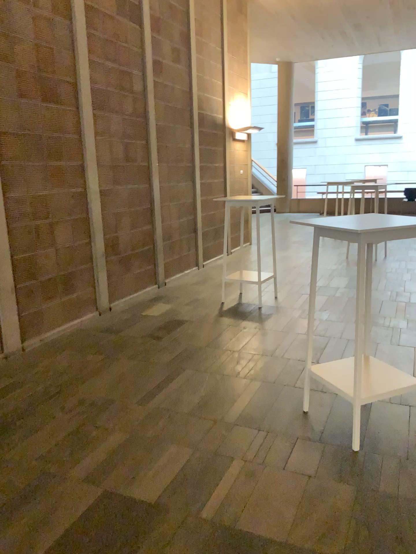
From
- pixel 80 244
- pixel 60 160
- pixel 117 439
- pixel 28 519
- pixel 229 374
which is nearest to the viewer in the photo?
pixel 28 519

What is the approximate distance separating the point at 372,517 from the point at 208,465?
0.80 meters

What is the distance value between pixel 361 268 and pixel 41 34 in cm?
339

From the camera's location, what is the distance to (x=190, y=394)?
10.2 ft

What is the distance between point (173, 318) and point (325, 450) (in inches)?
97.1

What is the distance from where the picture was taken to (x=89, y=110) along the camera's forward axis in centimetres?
464

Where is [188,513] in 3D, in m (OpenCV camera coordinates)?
(-0.09, 1.05, 2.04)

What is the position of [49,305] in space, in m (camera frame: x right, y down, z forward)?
(-1.45, 0.27, 4.22)

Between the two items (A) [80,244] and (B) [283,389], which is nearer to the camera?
(B) [283,389]

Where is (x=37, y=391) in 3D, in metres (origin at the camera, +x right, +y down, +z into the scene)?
(-1.19, 0.81, 3.20)

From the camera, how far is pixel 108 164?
194 inches

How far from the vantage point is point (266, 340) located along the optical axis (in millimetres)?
4094

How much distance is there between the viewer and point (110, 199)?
4949 mm

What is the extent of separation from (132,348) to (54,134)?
2040 mm

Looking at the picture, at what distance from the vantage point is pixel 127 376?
3408mm

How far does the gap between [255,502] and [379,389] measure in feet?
3.08

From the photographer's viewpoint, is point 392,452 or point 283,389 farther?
point 283,389

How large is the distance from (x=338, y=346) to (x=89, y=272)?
8.35 ft

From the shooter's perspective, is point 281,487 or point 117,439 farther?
point 117,439

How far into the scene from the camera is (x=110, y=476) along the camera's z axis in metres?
2.29

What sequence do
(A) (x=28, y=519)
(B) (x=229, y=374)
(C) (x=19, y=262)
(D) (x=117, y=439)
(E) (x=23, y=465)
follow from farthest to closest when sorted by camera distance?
(C) (x=19, y=262) → (B) (x=229, y=374) → (D) (x=117, y=439) → (E) (x=23, y=465) → (A) (x=28, y=519)

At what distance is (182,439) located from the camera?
2600 mm

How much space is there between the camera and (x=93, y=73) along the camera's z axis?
4.66 meters
